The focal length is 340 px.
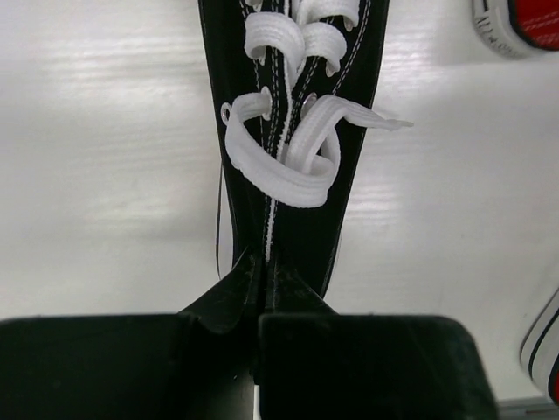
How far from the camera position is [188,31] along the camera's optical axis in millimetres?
171

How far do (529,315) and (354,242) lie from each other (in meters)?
0.148

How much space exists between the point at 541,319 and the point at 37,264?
338mm

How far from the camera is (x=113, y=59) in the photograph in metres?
0.172

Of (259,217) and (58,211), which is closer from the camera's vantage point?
(259,217)

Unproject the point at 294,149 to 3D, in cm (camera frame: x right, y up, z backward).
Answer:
(0.4, 2.2, -11.5)

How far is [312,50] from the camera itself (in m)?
0.118

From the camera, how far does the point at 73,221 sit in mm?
196

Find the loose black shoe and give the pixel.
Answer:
(293,87)

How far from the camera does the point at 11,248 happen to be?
198 millimetres

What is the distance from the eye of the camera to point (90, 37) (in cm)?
16.8

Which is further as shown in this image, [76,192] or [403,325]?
[76,192]

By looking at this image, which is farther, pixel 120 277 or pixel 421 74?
pixel 120 277

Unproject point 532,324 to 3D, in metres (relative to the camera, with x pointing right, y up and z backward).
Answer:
(0.183, -0.080, -0.247)

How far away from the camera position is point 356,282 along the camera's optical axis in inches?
8.82

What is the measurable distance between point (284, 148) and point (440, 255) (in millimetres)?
155

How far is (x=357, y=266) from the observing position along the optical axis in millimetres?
220

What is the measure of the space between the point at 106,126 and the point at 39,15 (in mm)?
57
